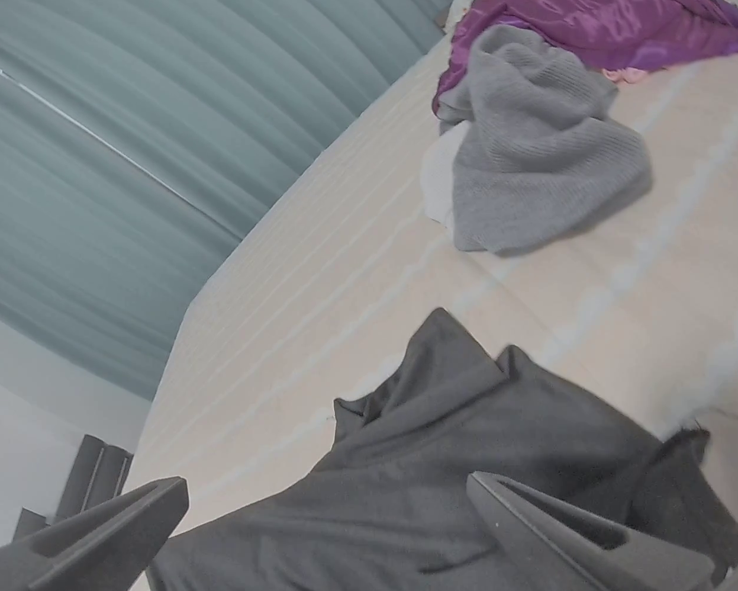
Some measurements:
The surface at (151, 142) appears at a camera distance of 1.095 metres.
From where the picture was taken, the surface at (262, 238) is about 0.932 metres away.
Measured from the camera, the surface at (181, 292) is 1.564 metres away.
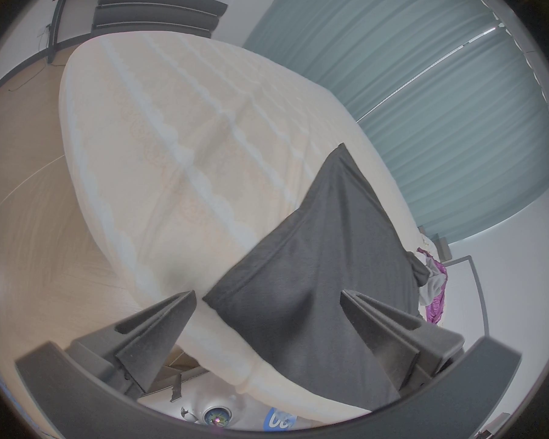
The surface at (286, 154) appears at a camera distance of 0.205 metres.
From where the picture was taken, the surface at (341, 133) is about 0.483 metres away.
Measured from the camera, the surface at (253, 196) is 0.145 metres away.
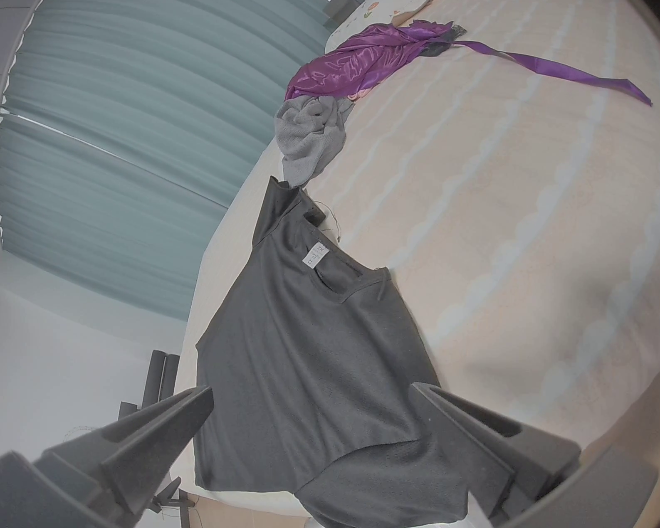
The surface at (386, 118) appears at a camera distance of 0.308 metres.
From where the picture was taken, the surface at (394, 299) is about 0.179 metres away.
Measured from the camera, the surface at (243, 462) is 0.220 metres away.
